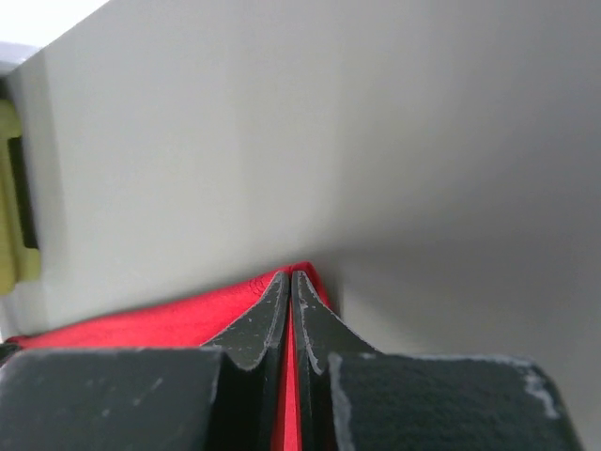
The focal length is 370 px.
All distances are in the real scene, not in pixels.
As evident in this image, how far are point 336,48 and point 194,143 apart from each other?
0.099 m

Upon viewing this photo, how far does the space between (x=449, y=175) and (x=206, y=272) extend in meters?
0.145

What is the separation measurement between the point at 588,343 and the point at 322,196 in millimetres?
97

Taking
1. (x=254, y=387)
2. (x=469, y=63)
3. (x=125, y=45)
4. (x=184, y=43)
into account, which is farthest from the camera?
(x=125, y=45)

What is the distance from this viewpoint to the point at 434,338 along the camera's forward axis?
0.128m

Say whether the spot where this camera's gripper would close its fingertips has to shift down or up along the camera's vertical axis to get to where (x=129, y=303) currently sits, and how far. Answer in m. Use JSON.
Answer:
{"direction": "down", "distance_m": 0.038}

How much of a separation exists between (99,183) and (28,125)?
0.179 metres

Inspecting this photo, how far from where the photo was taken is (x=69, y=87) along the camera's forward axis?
0.997ft

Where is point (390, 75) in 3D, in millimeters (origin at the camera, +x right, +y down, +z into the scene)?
(31, -52, 125)

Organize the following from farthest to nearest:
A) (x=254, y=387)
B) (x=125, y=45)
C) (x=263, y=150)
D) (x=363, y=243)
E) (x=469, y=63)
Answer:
1. (x=125, y=45)
2. (x=263, y=150)
3. (x=363, y=243)
4. (x=469, y=63)
5. (x=254, y=387)

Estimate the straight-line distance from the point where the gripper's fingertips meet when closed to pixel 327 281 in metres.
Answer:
0.017

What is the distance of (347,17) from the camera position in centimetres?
13.2

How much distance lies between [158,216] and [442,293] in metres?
0.184

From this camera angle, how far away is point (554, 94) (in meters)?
0.096

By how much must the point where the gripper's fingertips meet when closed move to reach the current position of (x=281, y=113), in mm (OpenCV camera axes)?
(-5, -70, 10)

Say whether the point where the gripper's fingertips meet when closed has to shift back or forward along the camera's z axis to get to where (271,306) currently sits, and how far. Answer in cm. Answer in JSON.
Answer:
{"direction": "back", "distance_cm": 4.5}

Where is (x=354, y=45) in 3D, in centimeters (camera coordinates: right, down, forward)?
(1.9, -6.6, 13.2)

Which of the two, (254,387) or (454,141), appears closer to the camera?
(254,387)

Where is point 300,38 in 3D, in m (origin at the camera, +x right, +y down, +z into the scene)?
(0.000, -0.076, 0.147)

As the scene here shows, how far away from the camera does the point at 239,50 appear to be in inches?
6.67

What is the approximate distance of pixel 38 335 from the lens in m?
0.477

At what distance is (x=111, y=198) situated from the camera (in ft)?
0.923

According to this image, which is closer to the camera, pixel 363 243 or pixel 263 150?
pixel 363 243

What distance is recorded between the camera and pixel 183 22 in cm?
19.3

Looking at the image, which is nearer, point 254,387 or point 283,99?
point 254,387

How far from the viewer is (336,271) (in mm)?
152

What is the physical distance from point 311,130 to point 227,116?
54mm
